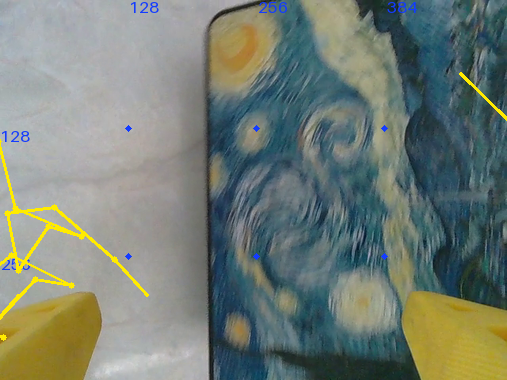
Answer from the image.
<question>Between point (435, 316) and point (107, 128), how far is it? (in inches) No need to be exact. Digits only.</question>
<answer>9</answer>
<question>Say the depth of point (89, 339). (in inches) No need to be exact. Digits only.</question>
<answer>3</answer>
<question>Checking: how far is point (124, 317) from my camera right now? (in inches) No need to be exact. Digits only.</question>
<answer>9</answer>
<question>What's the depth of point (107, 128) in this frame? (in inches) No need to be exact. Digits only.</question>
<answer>9</answer>
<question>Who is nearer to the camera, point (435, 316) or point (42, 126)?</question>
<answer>point (435, 316)</answer>
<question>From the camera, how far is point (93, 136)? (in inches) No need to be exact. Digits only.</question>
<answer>9</answer>
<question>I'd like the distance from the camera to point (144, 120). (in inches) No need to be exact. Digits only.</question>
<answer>9</answer>
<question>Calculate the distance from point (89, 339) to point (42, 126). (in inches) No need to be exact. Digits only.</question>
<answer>7</answer>
